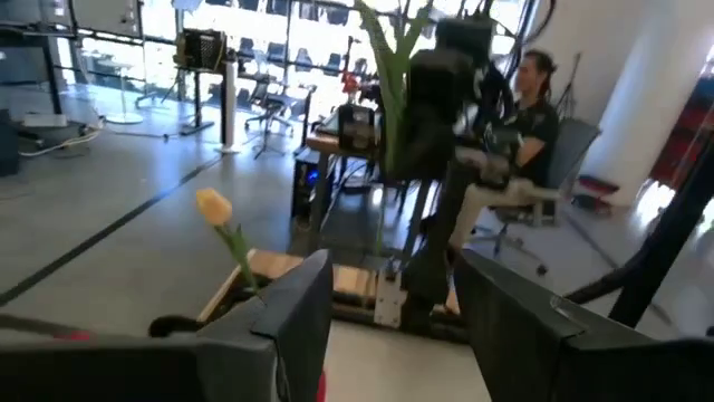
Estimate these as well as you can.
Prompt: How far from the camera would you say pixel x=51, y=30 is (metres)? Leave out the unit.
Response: 3.053

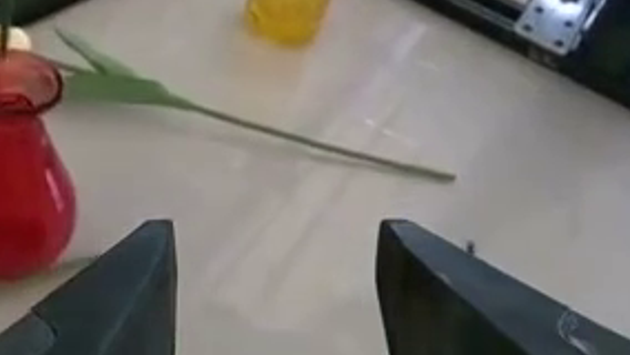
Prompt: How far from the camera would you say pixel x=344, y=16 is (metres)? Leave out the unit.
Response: 0.644

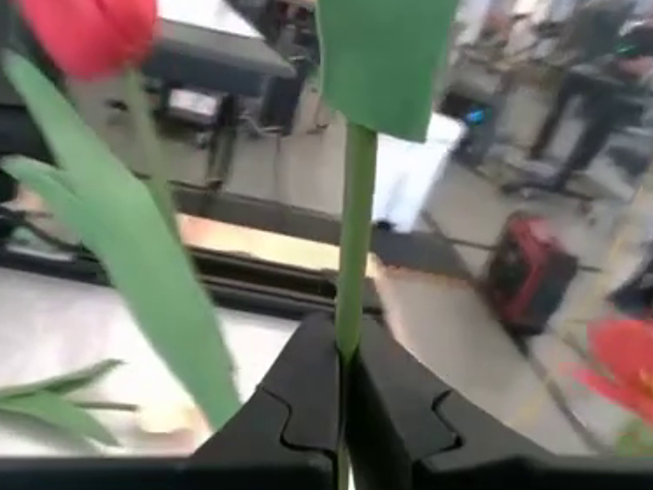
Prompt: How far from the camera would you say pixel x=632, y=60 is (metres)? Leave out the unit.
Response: 3.940

